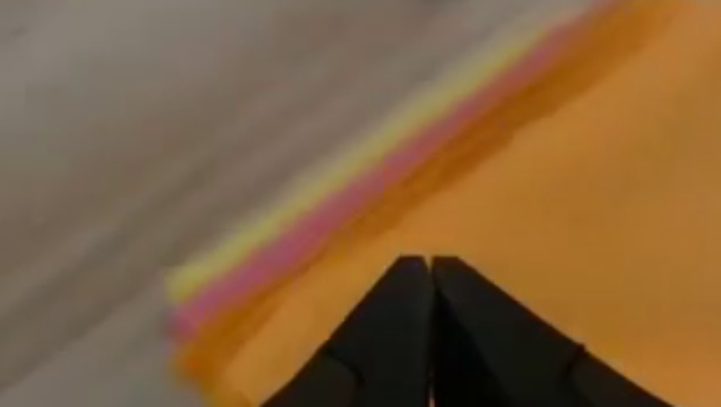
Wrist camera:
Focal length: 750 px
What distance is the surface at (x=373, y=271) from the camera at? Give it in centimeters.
19
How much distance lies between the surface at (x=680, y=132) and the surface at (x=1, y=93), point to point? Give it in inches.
7
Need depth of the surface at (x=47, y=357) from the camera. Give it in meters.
0.20
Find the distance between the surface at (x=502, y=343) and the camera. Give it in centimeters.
8
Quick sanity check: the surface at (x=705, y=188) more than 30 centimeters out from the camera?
nope
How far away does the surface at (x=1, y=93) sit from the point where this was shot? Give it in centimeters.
20
